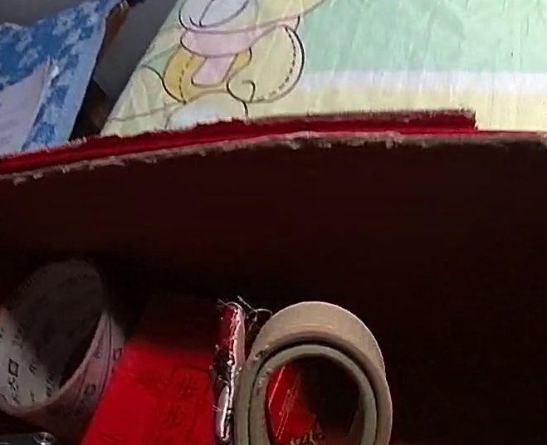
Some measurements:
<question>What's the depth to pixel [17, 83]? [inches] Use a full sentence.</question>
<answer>In camera coordinates, pixel [17, 83] has a depth of 23.5 in.</answer>
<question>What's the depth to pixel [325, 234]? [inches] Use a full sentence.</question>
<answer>In camera coordinates, pixel [325, 234] has a depth of 8.2 in.</answer>
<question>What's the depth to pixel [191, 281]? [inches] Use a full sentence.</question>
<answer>In camera coordinates, pixel [191, 281] has a depth of 10.7 in.</answer>
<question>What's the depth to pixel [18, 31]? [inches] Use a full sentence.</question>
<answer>In camera coordinates, pixel [18, 31] has a depth of 26.8 in.</answer>
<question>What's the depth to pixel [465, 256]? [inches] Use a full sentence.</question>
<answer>In camera coordinates, pixel [465, 256] has a depth of 7.6 in.</answer>
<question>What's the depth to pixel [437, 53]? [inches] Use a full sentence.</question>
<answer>In camera coordinates, pixel [437, 53] has a depth of 14.2 in.</answer>
